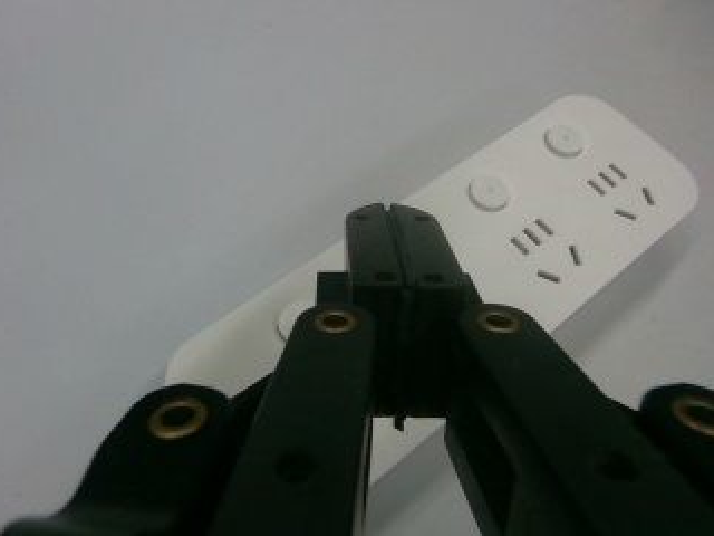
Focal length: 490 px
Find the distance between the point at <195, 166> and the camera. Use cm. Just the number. 21.7
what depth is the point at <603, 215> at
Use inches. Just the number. 7.0
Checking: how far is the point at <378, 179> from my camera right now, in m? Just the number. 0.218
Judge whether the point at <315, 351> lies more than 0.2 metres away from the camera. no
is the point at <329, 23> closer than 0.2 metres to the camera no
